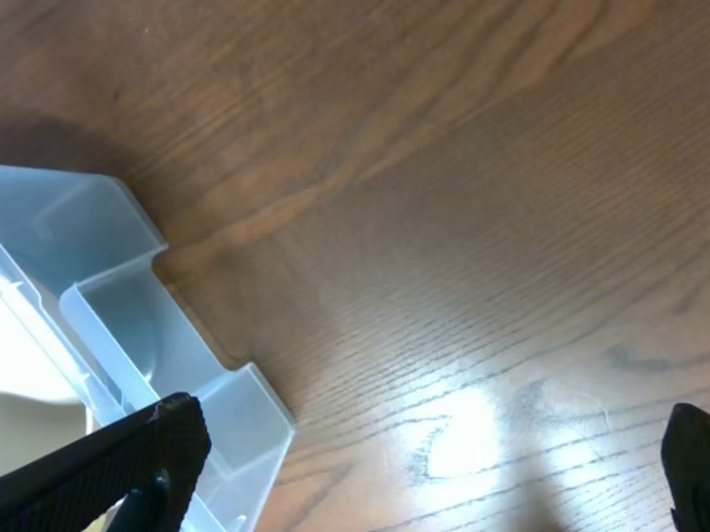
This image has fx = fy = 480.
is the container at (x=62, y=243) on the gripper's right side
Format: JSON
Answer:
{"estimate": false}
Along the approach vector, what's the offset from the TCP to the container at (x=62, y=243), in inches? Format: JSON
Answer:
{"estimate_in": 7.1}
